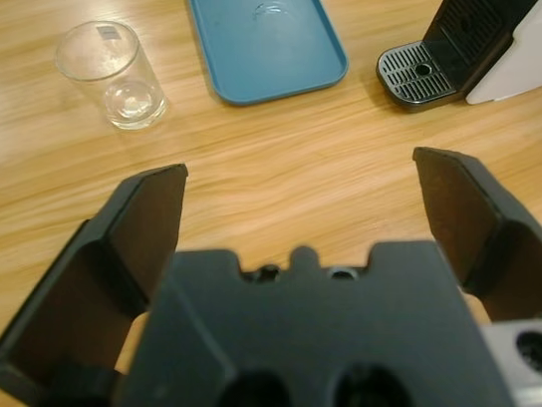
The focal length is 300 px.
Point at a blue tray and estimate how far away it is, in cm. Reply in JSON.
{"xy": [272, 47], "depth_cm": 37.9}
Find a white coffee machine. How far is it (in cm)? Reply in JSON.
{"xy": [520, 20], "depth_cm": 24.9}
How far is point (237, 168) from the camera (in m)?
0.320
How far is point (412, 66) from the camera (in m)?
0.354
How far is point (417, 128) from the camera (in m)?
0.352
